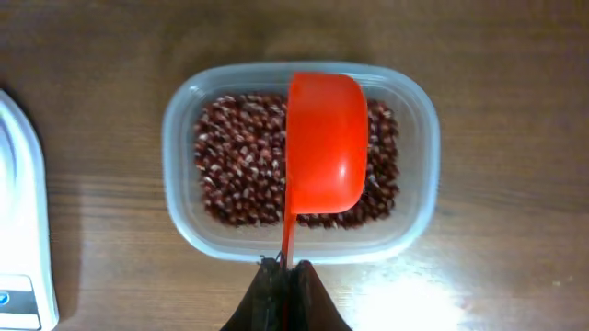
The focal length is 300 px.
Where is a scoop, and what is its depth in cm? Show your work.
Pixel: (328, 111)
Edges: (286, 168), (364, 171)
Apparent span = sqrt((364 - 286)^2 + (171 - 168)^2) = 78 px
True span ≈ 2.5 cm
Distance from the camera = focal length * true span / apparent span = 300 * 2.5 / 78 = 9.6 cm
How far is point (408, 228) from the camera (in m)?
0.18
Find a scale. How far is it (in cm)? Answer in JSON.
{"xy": [28, 293], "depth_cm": 24.4}
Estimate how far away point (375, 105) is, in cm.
19.9
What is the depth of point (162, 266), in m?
0.26
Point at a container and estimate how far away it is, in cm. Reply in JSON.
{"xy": [371, 243], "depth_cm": 18.6}
